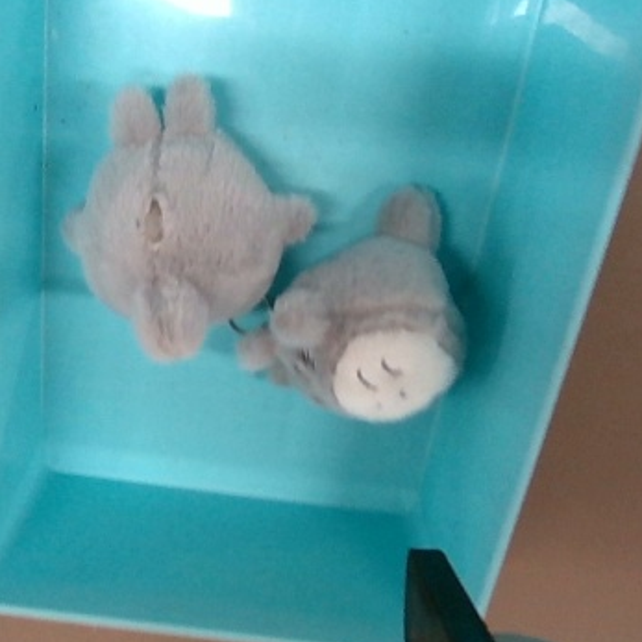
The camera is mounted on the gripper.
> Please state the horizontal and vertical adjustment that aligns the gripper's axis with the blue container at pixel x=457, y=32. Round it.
Jog 11 centimetres right and 18 centimetres up.
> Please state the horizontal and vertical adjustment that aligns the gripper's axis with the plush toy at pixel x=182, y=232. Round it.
Jog 1 centimetre left and 9 centimetres up.
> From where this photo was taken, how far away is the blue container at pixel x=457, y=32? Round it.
It's roughly 32 centimetres from the lens.
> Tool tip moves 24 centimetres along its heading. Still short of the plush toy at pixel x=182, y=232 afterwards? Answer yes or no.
no
